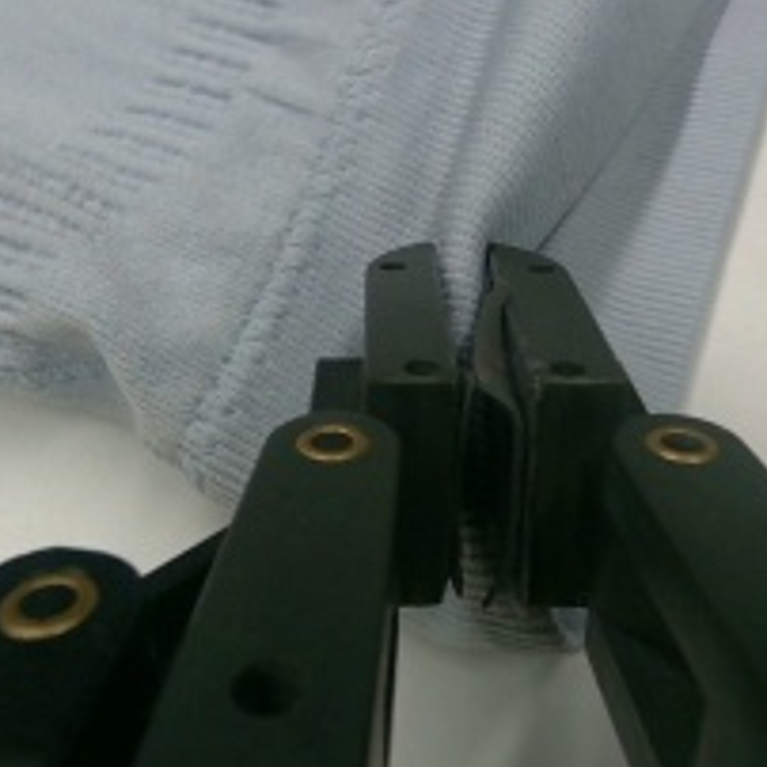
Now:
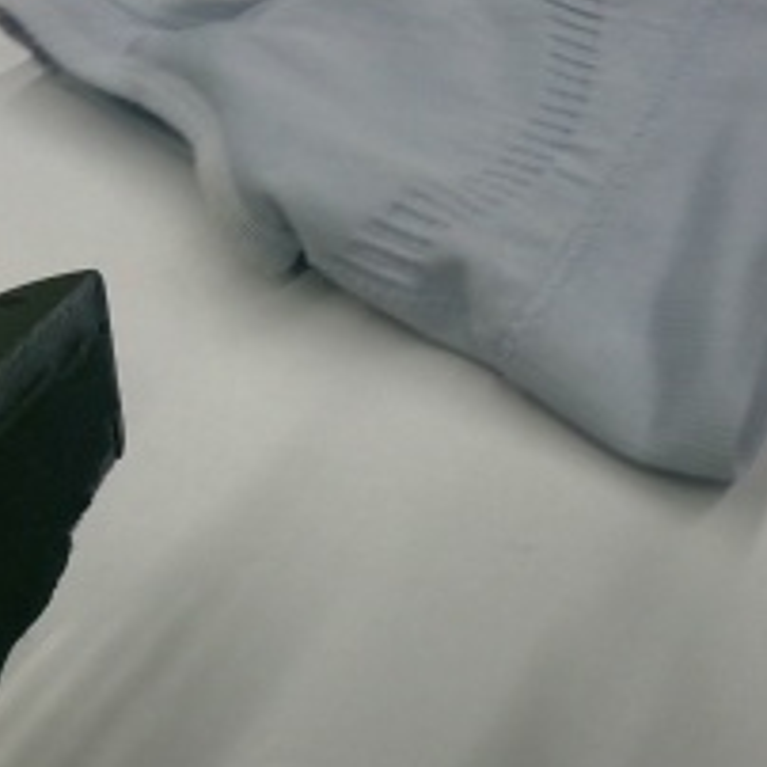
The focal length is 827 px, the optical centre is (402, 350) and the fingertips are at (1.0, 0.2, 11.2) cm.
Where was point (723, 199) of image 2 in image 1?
[525, 114]
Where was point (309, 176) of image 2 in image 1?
out of view
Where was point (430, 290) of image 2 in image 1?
[48, 368]
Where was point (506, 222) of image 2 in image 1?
[170, 213]
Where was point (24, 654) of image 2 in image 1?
out of view
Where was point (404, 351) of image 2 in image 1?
[59, 439]
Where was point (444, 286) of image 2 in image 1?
[69, 360]
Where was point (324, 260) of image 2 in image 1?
out of view
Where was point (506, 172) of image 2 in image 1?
[168, 106]
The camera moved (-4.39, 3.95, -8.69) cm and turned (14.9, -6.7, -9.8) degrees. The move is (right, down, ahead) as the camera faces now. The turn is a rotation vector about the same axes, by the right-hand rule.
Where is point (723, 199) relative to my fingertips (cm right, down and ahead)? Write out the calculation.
Same point in image 1: (525, 114)
Lens distortion: small
Without the rotation = (525, 114) rotated by (-14.9, 6.7, 9.8) degrees = (640, 363)
Disparity in y = 363 - 199 = 164 px
Pixels from centre = 363 - 350 = 13 px
Depth = (focal length * move down - pixels from centre * move ahead) / disparity = (827 * 3.95 - 13 * (-8.69)) / 164 = (3266.65 - (-112.97)) / 164 = 3379.62 / 164 = 20.6 cm
Right of the camera = (x - centre x) * depth / focal length = (723 - 402) * 20.6 / 827 = 8.0 cm
Down from the camera = (y - centre y) * depth / focal length = (199 - 350) * 20.6 / 827 = -3.8 cm
From the fingertips = (right, down, depth) - fingertips = (8.0, -3.8, 20.6) - (1.0, 0.2, 11.2) = (7.0, -4.0, 9.4) cm
Between the fingers? no
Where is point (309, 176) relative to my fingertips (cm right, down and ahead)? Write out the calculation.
Same point in image 1: out of view, so can't triangulate
Estimated depth ≈ 21.0 cm
Right of the camera = (x - centre x) * depth / focal length = (309 - 402) * 21.0 / 827 = -2.4 cm
Down from the camera = (y - centre y) * depth / focal length = (176 - 350) * 21.0 / 827 = -4.4 cm
From the fingertips = (right, down, depth) - fingertips = (-2.4, -4.4, 21.0) - (1.0, 0.2, 11.2) = (-3.4, -4.6, 9.8) cm
Between the fingers? no
